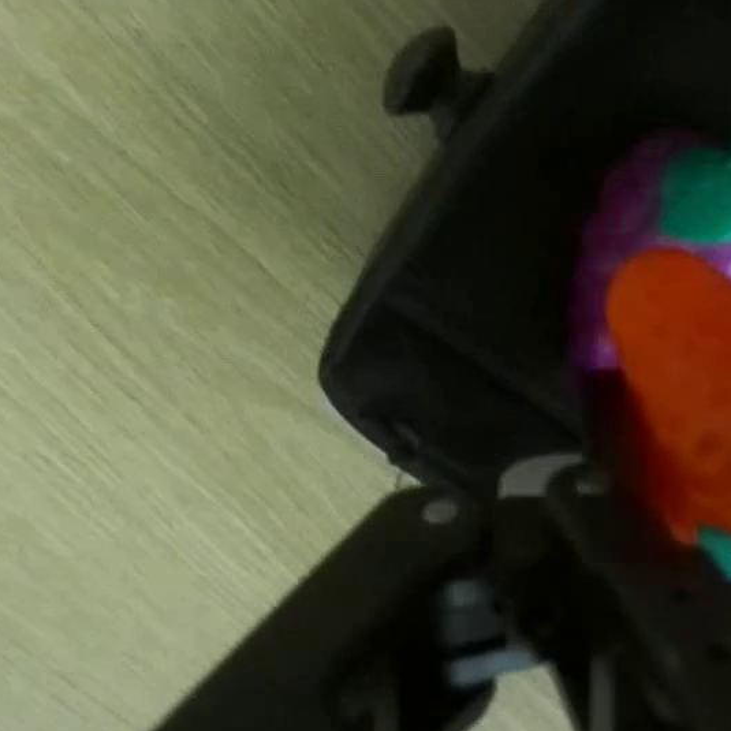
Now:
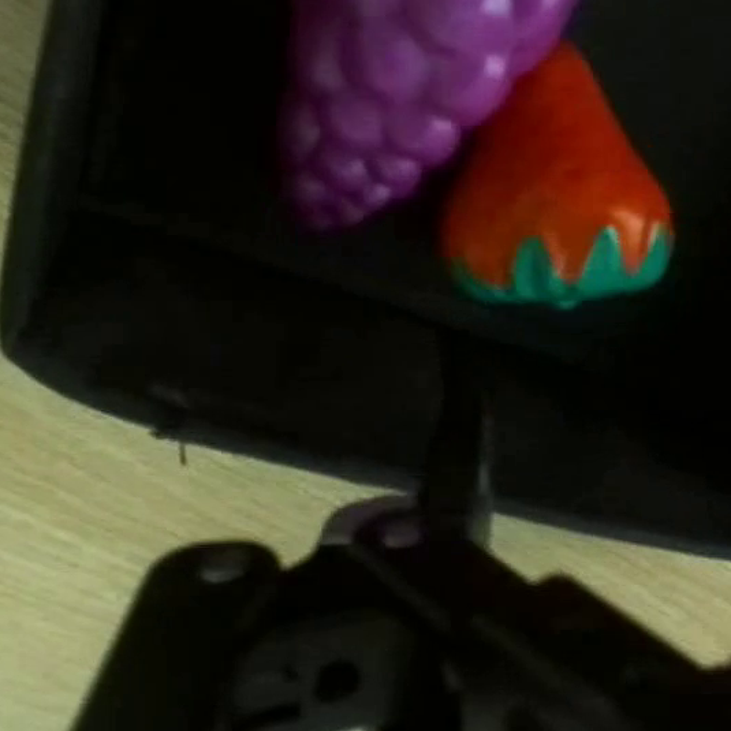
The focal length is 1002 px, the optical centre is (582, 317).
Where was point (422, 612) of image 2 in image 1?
on the gripper
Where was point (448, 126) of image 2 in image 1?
moved
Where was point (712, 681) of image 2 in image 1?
on the gripper
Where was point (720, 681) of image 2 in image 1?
on the gripper
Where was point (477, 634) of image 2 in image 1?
on the gripper
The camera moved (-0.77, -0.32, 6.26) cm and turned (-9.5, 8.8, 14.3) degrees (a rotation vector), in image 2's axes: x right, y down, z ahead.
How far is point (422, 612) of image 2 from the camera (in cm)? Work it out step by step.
In image 1: it moves with the camera, so can't triangulate
Depth ~ 10.2 cm
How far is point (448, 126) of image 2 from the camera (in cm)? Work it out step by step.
In image 1: it moved, so can't triangulate
Depth ~ 18.1 cm
